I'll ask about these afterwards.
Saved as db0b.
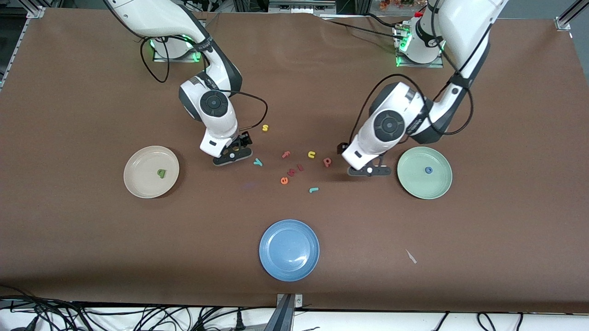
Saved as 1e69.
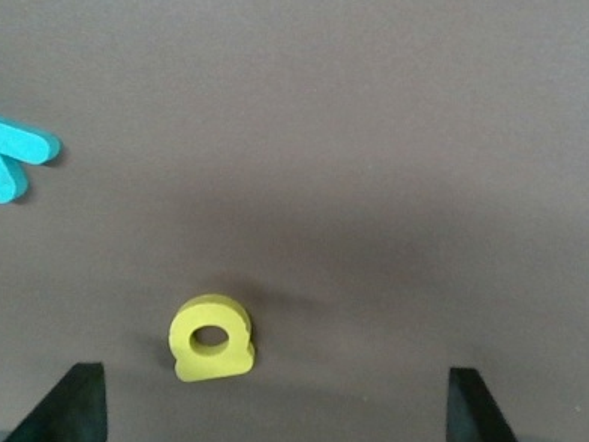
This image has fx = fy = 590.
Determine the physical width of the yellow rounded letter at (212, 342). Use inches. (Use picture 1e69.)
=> 1
